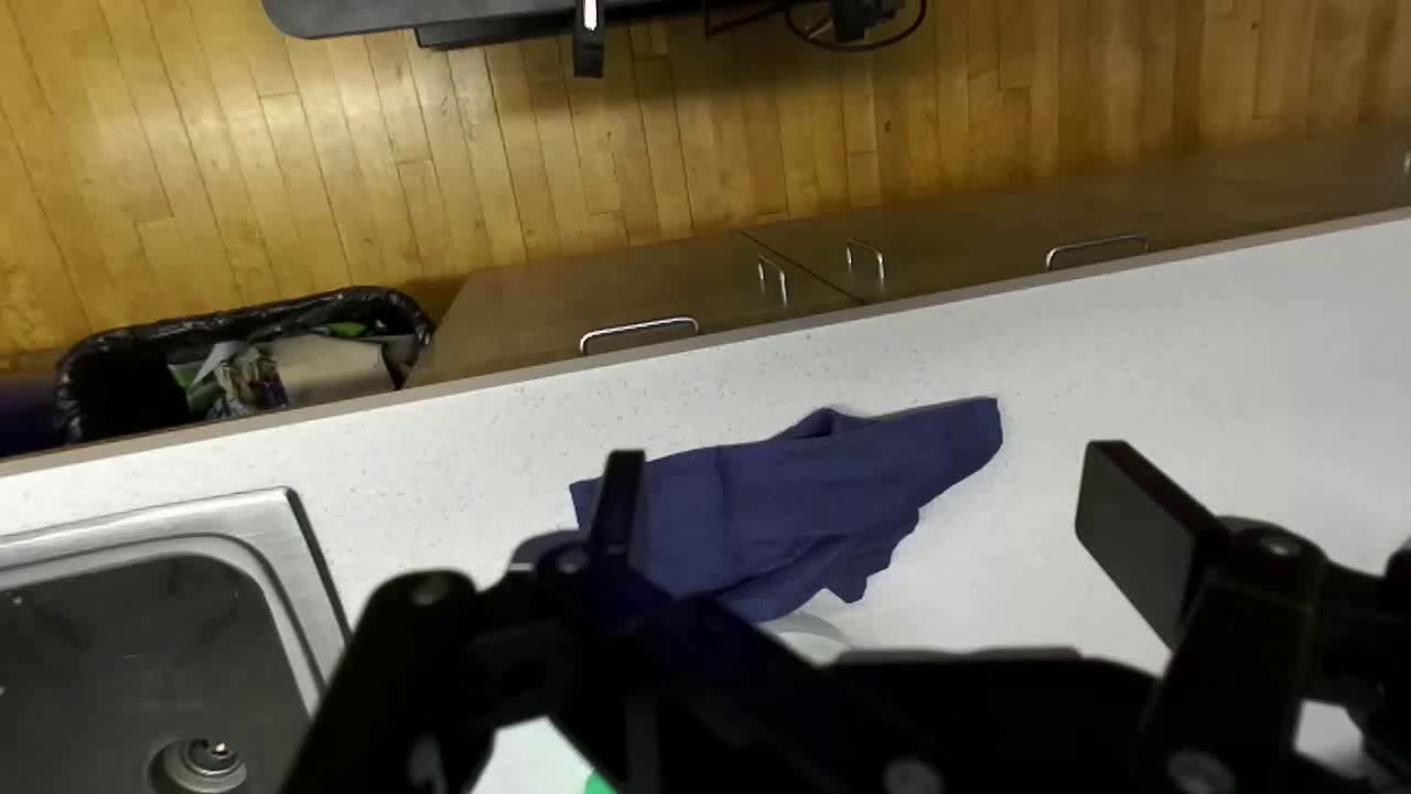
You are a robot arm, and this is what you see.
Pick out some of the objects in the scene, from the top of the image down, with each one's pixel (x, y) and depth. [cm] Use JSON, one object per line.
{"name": "wooden cabinet", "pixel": [921, 247], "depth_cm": 99.9}
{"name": "wooden cabinet", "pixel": [502, 319], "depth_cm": 94.4}
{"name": "black trash bin", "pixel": [119, 382], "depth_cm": 91.2}
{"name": "dark blue cloth", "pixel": [762, 527], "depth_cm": 58.4}
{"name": "stainless steel sink", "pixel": [191, 646], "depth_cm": 72.4}

